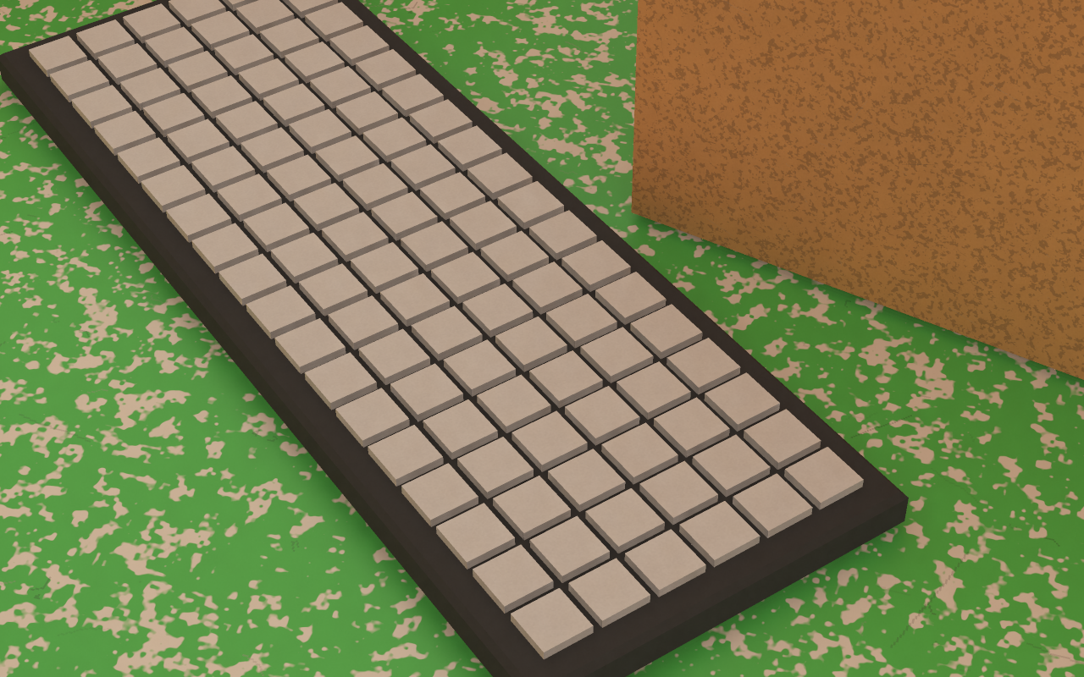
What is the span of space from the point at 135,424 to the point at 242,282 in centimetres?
5.8

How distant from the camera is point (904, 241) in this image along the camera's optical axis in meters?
0.627

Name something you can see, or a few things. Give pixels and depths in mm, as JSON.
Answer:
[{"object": "keyboard", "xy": [452, 332], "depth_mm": 619}]

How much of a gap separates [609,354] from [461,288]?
56mm

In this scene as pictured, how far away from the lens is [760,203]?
65.0 centimetres

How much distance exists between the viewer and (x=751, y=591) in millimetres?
552

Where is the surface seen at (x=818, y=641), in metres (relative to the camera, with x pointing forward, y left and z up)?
(0.550, -0.076, -0.084)

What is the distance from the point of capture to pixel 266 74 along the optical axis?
72.1 cm

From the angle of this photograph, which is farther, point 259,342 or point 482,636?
point 259,342

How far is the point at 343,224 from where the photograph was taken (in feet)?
2.158

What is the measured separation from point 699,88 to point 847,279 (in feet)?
0.261

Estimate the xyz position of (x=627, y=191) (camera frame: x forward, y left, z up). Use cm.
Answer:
(69.7, -3.0, 5.1)

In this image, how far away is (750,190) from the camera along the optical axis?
2.129 feet

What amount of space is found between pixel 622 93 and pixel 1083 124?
0.708 ft

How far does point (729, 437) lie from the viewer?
1.932 feet

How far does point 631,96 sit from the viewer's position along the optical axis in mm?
739

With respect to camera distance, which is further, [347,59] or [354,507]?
[347,59]

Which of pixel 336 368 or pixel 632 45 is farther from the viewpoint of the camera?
pixel 632 45
